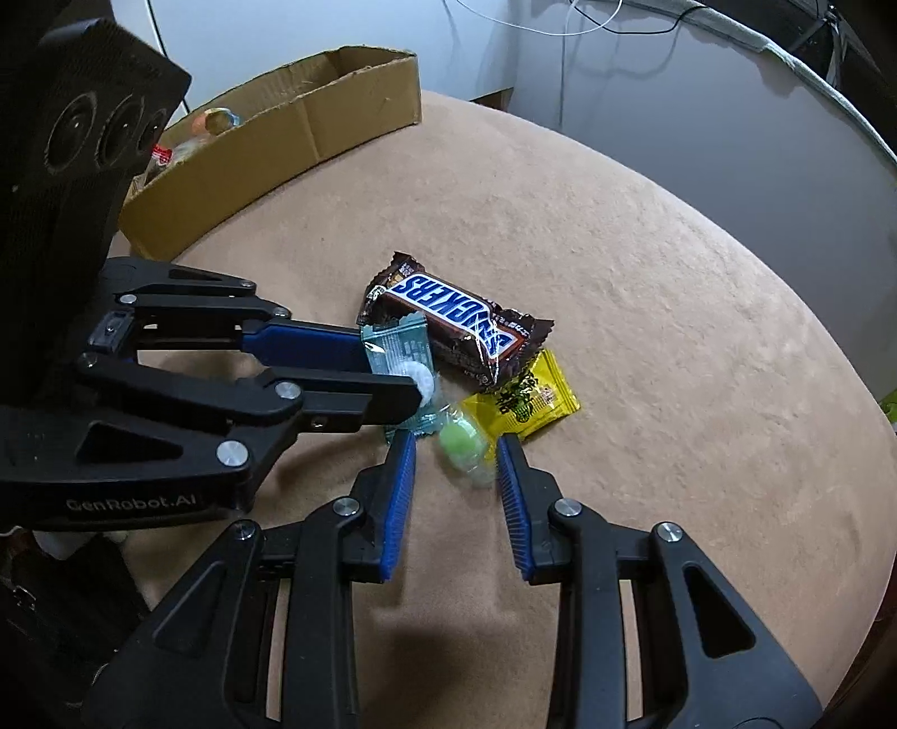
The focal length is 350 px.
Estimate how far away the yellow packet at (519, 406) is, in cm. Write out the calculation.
True span ≈ 2.0 cm
Endpoints: (506, 383), (534, 431)
Span in pixels = sqrt((534 - 506)^2 + (431 - 383)^2) = 56 px
Depth = focal length * true span / span in pixels = 350 * 2.0 / 56 = 12.5 cm
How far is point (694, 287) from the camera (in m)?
0.159
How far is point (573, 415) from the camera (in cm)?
13.1
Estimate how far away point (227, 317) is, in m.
0.107
